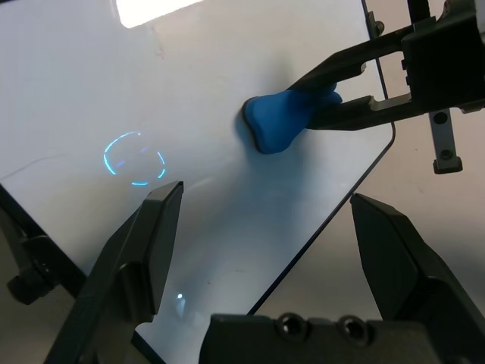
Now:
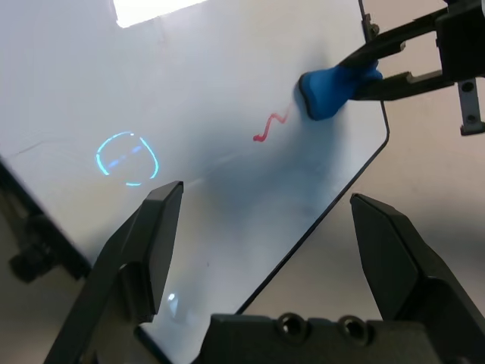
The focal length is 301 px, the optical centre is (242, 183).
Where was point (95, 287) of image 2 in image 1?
on the gripper
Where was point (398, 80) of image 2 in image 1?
moved
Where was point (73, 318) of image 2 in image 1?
on the gripper
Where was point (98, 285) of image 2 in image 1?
on the gripper
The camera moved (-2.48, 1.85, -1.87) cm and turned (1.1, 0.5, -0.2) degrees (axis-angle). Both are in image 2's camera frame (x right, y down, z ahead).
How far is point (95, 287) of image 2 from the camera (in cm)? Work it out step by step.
Same point in image 1: it moves with the camera, so can't triangulate
Estimated depth ≈ 6.8 cm
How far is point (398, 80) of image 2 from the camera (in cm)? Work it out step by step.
Same point in image 1: it moved, so can't triangulate
Estimated depth ≈ 23.0 cm
